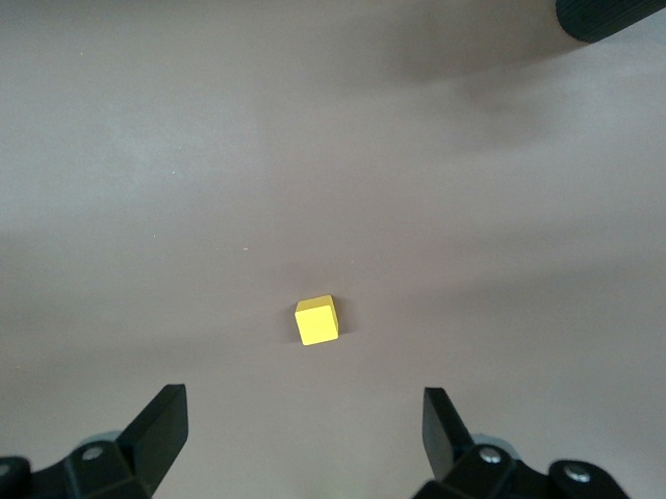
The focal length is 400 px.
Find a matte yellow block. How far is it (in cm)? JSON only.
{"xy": [315, 312], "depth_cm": 53.6}
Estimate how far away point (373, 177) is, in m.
0.553
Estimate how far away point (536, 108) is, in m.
0.532
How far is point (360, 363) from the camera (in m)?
0.607
